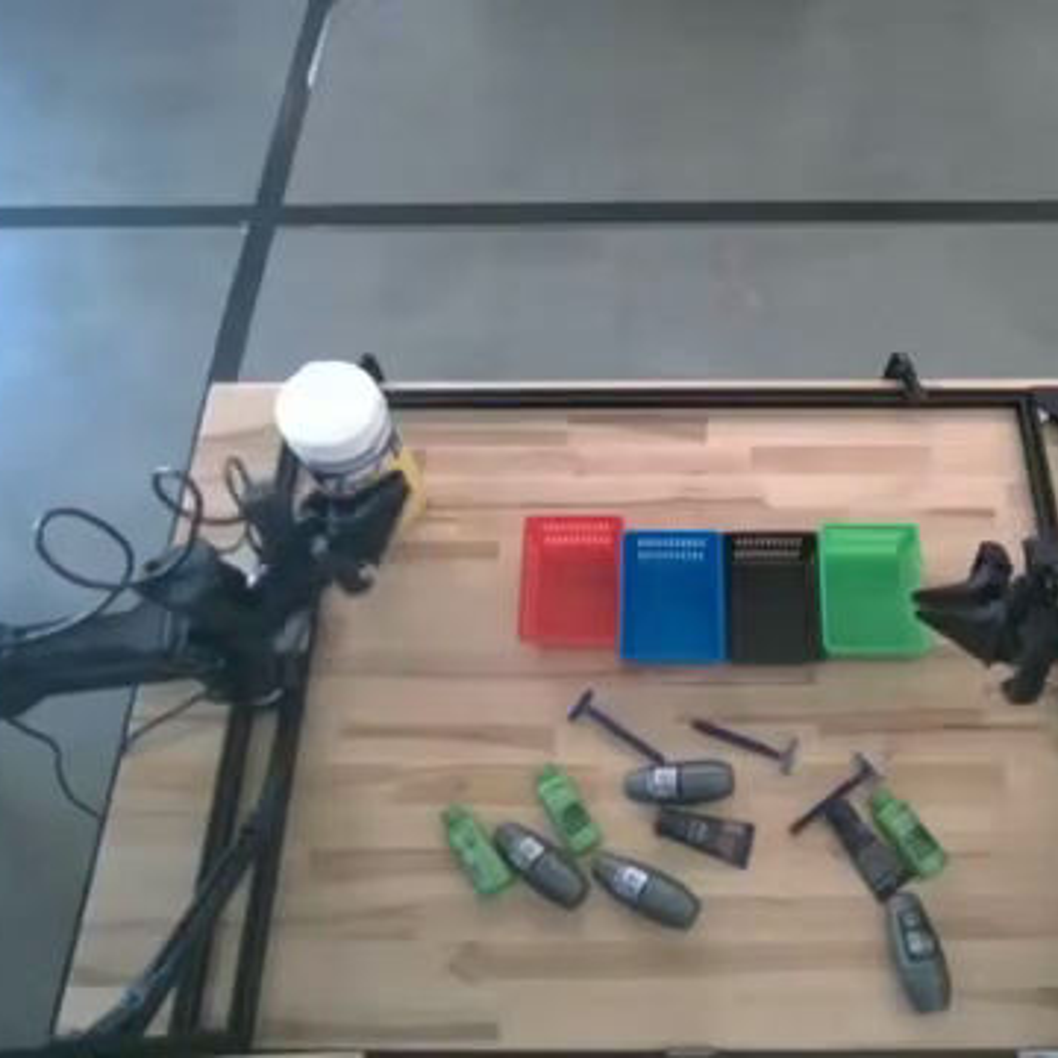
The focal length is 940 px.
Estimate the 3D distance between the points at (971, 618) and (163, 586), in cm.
69.3
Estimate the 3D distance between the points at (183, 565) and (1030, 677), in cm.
71.1
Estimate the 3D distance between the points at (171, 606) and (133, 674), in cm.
20.7
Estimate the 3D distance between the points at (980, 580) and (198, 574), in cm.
68.7
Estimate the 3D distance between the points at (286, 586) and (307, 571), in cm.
2.2
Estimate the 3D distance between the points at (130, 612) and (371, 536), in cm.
23.7
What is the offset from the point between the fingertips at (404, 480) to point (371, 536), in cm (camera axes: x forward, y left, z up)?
-3.4, 2.0, -5.2
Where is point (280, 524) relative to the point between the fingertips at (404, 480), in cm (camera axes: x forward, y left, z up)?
-5.5, 9.4, -4.2
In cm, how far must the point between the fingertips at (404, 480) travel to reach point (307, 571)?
12.0
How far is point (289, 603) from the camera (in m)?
0.845
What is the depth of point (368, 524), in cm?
84.2
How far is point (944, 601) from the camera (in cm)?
88.0
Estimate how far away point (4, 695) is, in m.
0.898
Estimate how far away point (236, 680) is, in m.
0.914
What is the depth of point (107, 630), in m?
0.855
